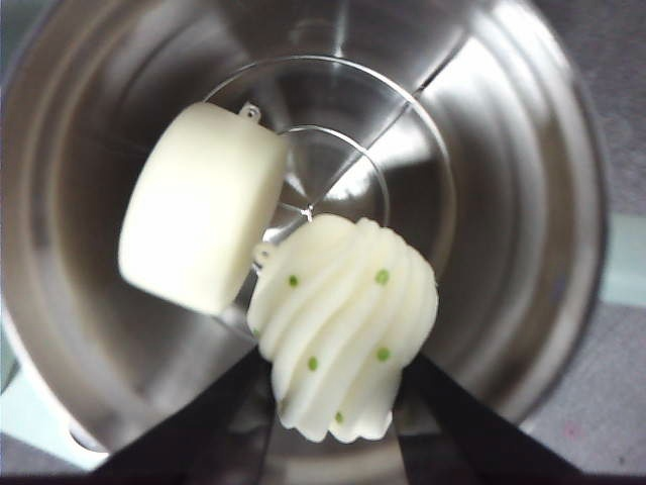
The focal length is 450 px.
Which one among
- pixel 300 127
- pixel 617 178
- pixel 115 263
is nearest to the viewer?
pixel 115 263

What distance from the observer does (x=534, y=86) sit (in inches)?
4.55

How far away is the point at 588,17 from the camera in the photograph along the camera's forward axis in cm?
23.4

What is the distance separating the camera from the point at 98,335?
13.3 cm

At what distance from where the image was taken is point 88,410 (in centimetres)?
12.3

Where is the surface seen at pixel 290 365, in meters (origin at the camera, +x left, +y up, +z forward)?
(0.008, -0.025, 0.093)

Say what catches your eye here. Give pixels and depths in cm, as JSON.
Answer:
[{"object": "ridged bun", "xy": [343, 323], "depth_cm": 9.4}, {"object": "smooth cream bun", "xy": [202, 221], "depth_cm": 11.9}]

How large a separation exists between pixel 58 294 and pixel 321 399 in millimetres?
81

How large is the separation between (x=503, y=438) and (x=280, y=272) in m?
0.055

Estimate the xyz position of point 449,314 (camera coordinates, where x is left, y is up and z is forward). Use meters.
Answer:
(-0.039, -0.024, 0.150)

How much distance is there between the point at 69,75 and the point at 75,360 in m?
0.074

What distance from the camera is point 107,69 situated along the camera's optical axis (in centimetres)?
11.7

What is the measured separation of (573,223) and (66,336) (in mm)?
138

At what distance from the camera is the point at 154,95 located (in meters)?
0.134

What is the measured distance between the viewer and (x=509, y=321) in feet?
0.430

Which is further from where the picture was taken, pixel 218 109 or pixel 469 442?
pixel 218 109

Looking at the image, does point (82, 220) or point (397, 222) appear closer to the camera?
point (82, 220)

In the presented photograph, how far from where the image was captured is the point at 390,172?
0.685 ft
